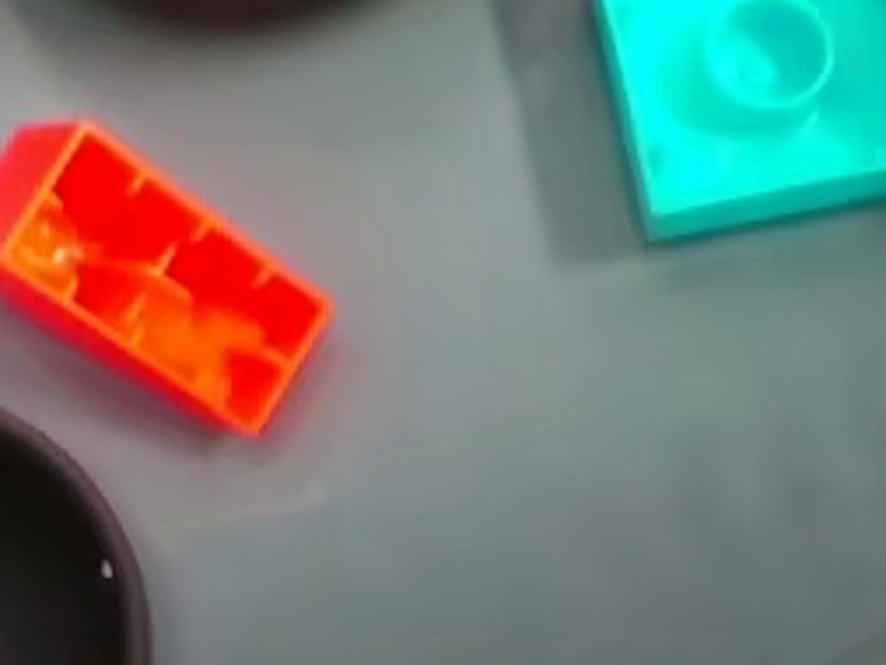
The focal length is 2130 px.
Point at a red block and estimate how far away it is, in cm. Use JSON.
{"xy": [71, 229], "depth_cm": 20.4}
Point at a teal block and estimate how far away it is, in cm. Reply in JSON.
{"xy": [772, 71], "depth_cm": 21.7}
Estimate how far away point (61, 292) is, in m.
0.201
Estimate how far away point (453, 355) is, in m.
0.217
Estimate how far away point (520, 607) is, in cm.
21.1
